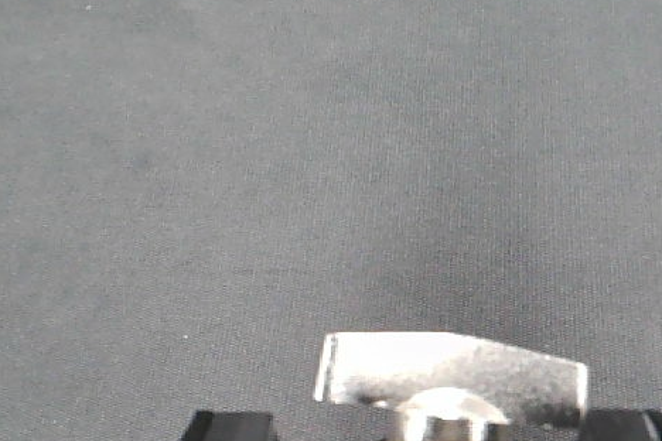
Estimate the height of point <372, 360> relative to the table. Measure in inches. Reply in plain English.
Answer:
Relative to the table, the height of point <372, 360> is 9.1 in.
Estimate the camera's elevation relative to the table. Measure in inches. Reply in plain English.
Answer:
The lens's height over the table is 13.7 in.
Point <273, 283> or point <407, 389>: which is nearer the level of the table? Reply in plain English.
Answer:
Of point <273, 283> and point <407, 389>, point <273, 283> is lower.
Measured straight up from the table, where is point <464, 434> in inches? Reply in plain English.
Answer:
Relative to the table, the height of point <464, 434> is 9.2 in.
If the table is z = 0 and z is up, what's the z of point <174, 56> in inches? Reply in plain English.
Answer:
Relative to the table, the height of point <174, 56> is 0.0 in.
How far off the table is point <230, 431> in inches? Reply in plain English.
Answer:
Point <230, 431> is 9.7 in above the table.
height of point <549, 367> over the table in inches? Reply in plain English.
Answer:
Point <549, 367> is 9.0 in above the table.
